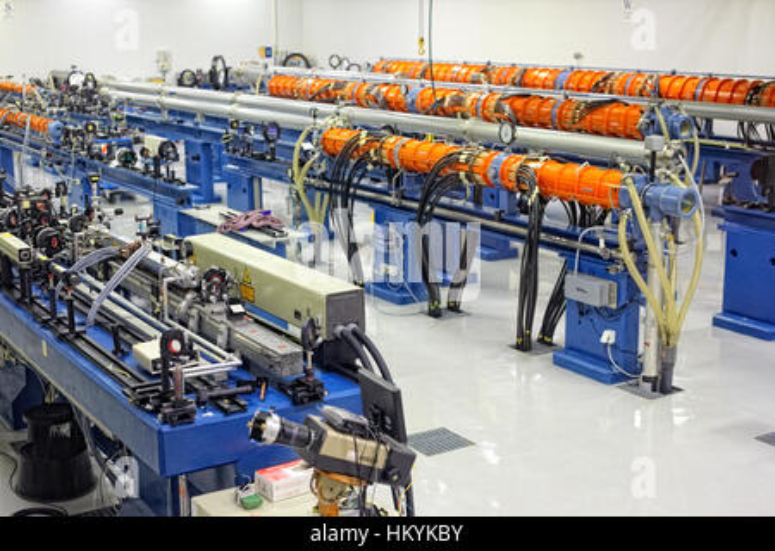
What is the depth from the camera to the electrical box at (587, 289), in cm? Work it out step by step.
Edge pixels: (564, 285), (617, 297)
Real size across the line of sight: about 33.8 cm
Size in the image = sqrt((617 - 564)^2 + (297 - 285)^2) = 54 px
Focal length: about 990 px
Depth = focal length * real size / size in the image = 990 * 33.8 / 54 = 619.7 cm
